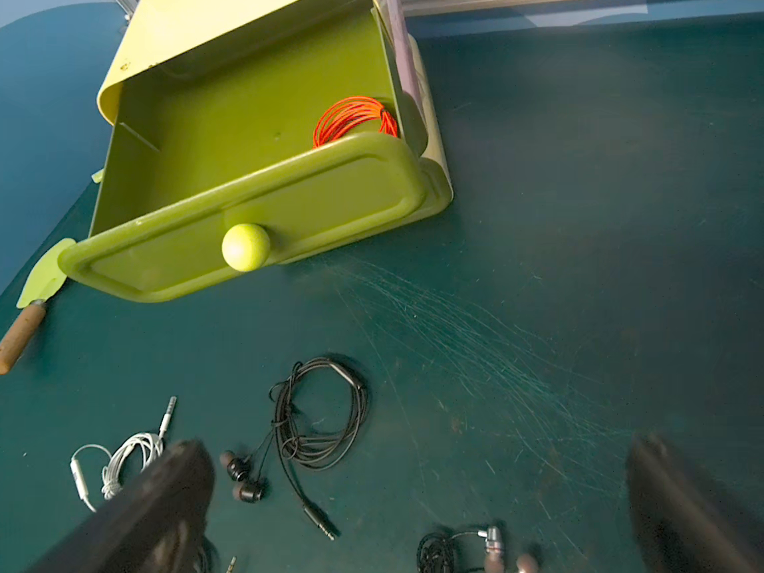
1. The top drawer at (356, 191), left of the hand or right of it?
left
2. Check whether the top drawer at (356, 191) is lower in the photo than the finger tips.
no
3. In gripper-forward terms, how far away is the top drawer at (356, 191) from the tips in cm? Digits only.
15.1
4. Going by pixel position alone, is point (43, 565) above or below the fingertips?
below
